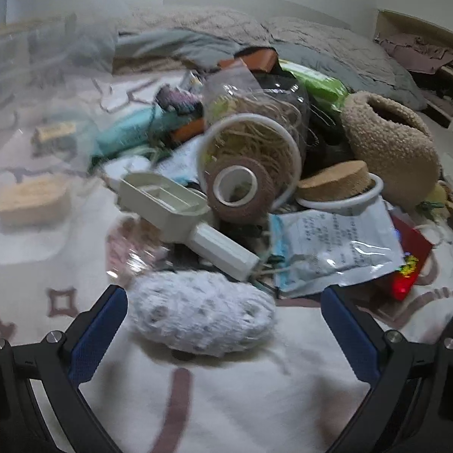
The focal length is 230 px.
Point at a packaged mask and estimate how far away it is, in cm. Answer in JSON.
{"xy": [351, 245], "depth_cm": 14.6}
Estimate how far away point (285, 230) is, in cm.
16.8
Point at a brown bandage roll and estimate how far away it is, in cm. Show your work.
Location: (239, 186)
Edges: (241, 156), (241, 224)
Apparent size = 224 - 156 = 68 px
Actual size: about 4.7 cm
Depth = focal length * actual size / apparent size = 230 * 4.7 / 68 = 15.9 cm
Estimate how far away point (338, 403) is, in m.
0.10
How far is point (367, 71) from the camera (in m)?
0.76
